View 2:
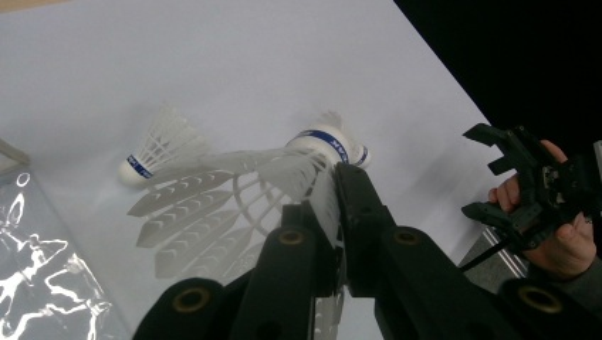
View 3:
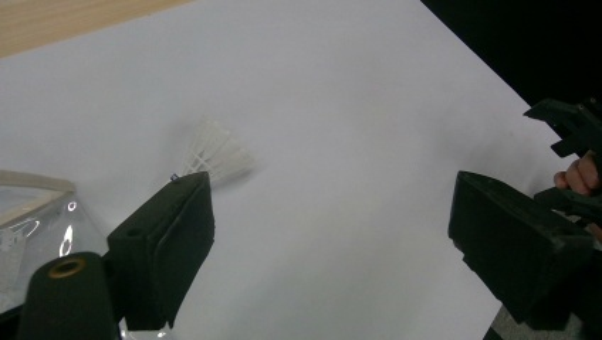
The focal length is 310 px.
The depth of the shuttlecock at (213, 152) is 306 mm.
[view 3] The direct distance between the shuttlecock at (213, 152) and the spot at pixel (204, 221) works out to 230 mm.
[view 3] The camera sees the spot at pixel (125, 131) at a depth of 288 mm.
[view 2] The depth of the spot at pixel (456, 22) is 599 mm.
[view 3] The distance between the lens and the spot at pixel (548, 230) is 61 mm.
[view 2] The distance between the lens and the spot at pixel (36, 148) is 267 mm.
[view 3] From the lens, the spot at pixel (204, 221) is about 86 mm away.
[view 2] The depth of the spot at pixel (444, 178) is 442 mm.
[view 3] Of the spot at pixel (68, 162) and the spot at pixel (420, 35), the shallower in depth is the spot at pixel (68, 162).
